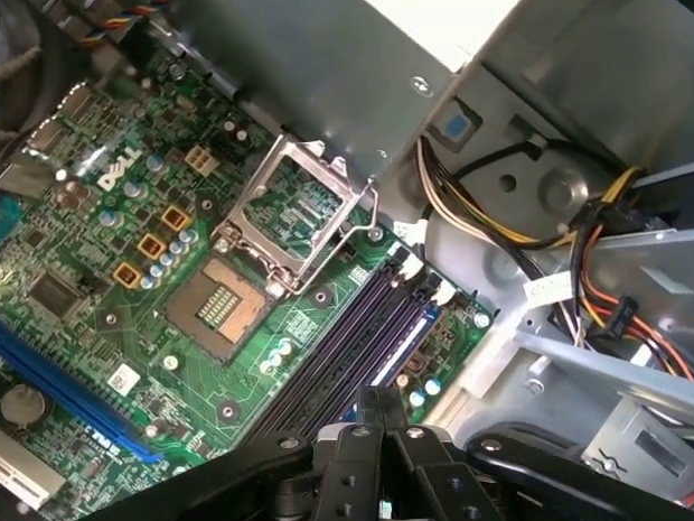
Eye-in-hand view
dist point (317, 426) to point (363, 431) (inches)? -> 4.5 inches
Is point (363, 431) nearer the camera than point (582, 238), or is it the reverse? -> point (363, 431)
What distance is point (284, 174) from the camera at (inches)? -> 9.0 inches
